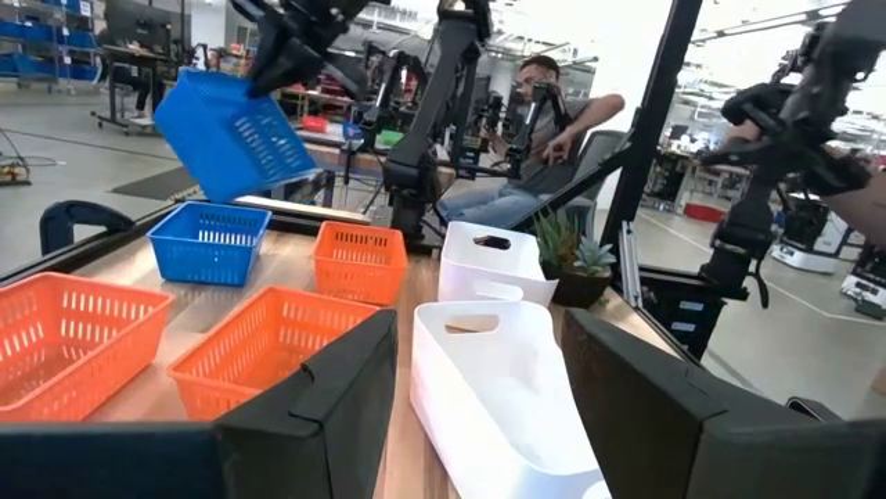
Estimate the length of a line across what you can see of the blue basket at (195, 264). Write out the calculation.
Real span ≈ 11.7 cm
Opposite edges: (148, 238), (258, 248)
Apparent span = sqrt((258 - 148)^2 + (248 - 238)^2) = 110 px
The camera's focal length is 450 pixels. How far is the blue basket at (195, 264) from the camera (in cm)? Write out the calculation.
Distance = focal length * real span / apparent span = 450 * 11.7 / 110 = 47.9 cm
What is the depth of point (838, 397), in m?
2.137
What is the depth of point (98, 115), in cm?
437.4
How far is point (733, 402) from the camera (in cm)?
6.2
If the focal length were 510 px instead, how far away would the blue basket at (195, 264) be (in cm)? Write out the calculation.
Distance = focal length * real span / apparent span = 510 * 11.7 / 110 = 54.2 cm
